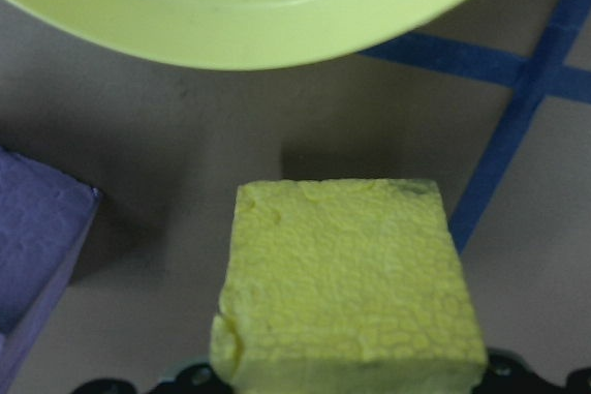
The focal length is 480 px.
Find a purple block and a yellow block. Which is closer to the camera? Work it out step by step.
Purple block: at (30, 213), depth: about 14.8 cm
Yellow block: at (344, 298), depth: about 10.6 cm
Depths: 10.6 < 14.8
Closer to the camera: yellow block
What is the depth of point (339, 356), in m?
0.096
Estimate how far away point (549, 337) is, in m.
0.203
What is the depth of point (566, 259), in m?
0.179
